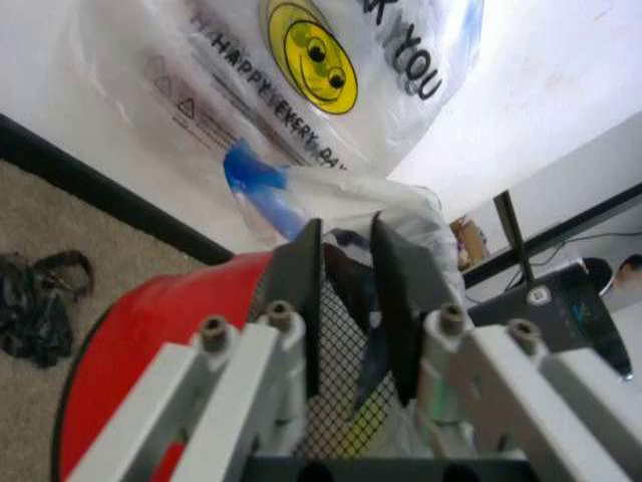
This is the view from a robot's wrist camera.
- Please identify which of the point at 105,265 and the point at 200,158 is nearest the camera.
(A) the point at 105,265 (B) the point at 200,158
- B
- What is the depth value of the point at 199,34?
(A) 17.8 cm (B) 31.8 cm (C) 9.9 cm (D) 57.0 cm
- B
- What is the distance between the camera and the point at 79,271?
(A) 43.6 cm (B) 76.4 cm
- A
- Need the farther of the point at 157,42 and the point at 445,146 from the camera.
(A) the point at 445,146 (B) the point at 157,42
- A
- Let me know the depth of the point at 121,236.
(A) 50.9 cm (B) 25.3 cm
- A
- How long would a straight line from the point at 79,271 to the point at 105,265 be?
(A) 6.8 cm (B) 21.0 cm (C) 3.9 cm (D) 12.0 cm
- C
